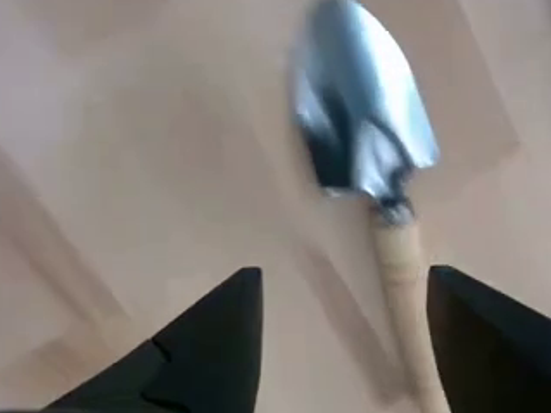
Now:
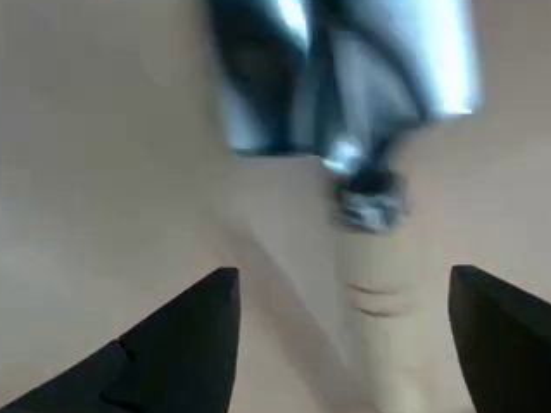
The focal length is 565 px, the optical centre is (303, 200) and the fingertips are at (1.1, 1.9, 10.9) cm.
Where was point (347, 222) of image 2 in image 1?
[383, 222]
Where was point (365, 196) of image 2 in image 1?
[392, 207]
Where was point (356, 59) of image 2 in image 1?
[375, 136]
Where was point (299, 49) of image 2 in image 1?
[352, 133]
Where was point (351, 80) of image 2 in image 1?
[379, 145]
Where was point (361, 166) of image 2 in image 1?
[389, 194]
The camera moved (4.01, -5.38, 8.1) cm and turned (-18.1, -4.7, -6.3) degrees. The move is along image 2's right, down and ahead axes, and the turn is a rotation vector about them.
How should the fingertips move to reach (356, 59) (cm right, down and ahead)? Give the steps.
In image 1: (375, 136)
Lens distortion: small
Corrected for the turn = (375, 136) rotated by (18.1, 4.7, 6.3) degrees = (450, -48)
Parallax in y = -48 - 59 = -107 px
Pixels from centre = -48 - 200 = -248 px
Depth = (focal length * move down - pixels from centre * move ahead) / parallax = (565 * (-5.38) - (-248) * 8.1) / (-107) = (-3039.7 - (-2008.8)) / (-107) = -1030.9 / (-107) = 9.6 cm
Right of the camera = (x - centre x) * depth / focal length = (356 - 303) * 9.6 / 565 = 0.9 cm
Down from the camera = (y - centre y) * depth / focal length = (59 - 200) * 9.6 / 565 = -2.4 cm
From the fingertips = (right, down, depth) - fingertips = (0.9, -2.4, 9.6) - (1.1, 1.9, 10.9) = (-0.2, -4.3, -1.3) cm
Between the fingers? no
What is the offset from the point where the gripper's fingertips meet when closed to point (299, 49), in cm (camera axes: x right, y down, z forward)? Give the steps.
In image 1: (352, 133)
Lens distortion: small
Corrected for the turn = (352, 133) rotated by (18.1, 4.7, 6.3) degrees = (425, -54)
Parallax in x = 425 - 299 = 126 px
Pixels from centre = 425 - 303 = 122 px
Depth = (focal length * move right - pixels from centre * move ahead) / parallax = (565 * 4.01 - 122 * 8.1) / 126 = (2265.65 - 988.2) / 126 = 1277.45 / 126 = 10.1 cm
Right of the camera = (x - centre x) * depth / focal length = (299 - 303) * 10.1 / 565 = -0.1 cm
Down from the camera = (y - centre y) * depth / focal length = (49 - 200) * 10.1 / 565 = -2.7 cm
From the fingertips = (right, down, depth) - fingertips = (-0.1, -2.7, 10.1) - (1.1, 1.9, 10.9) = (-1.2, -4.6, -0.8) cm
Between the fingers? no
